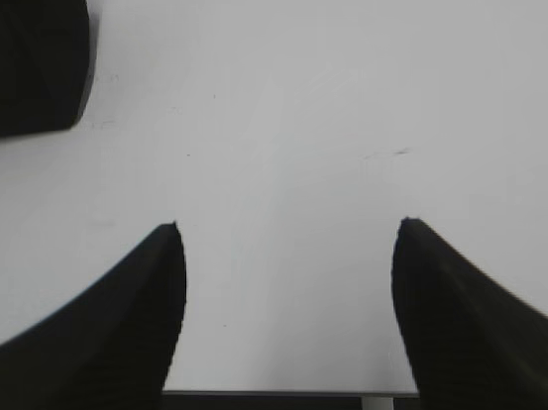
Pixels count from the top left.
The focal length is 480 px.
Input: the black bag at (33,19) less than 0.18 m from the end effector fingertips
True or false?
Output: false
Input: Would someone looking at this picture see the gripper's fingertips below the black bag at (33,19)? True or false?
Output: true
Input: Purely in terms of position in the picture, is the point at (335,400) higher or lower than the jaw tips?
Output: lower
